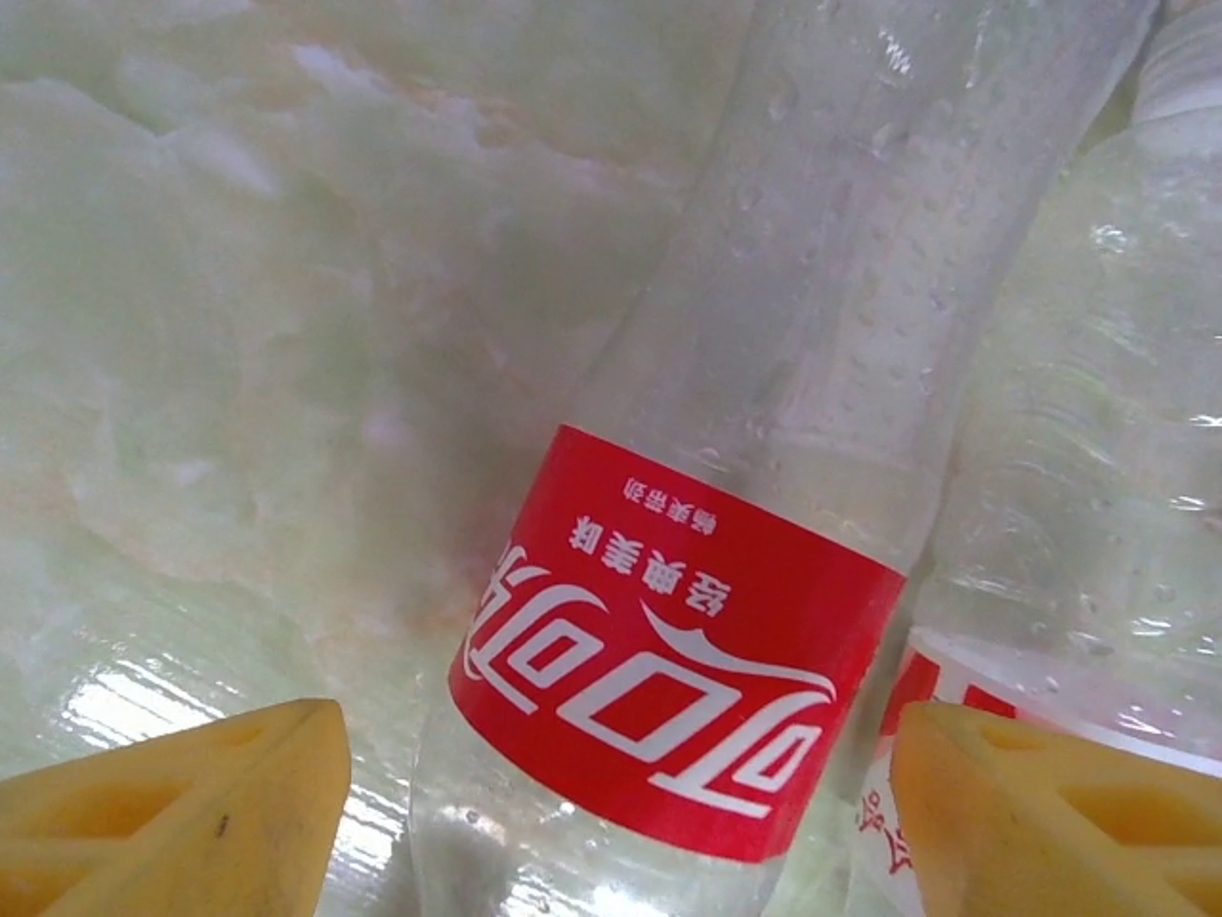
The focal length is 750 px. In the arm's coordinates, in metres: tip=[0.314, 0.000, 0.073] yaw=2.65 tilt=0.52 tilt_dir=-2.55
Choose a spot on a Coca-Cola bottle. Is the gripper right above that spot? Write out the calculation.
Coca-Cola bottle: pixel (671, 650)
Where the gripper would land: (617, 689)
Gap right in the image ~ 0.007 m
Gap up in the image ~ 0.005 m
Image right, in the arm's axes = (cos(yaw), sin(yaw)) = (cos(2.65), sin(2.65)) = (-0.882, 0.472)
Image up, in the arm's axes = (-sin(yaw), cos(yaw)) = (-0.472, -0.882)
Move = gap right * image right + gap up * image up = 0.007 * (-0.882, 0.472) + 0.005 * (-0.472, -0.882) = (-0.009, -0.001) m
New position = tip + move = (0.314, 0.000) + (-0.009, -0.001) = (0.305, -0.001) m
Length of the move = sqrt((-0.009)**2 + (-0.001)**2) = 0.009 m
Lined up (within 0.02 m)? 0.009 < 0.02, so yes
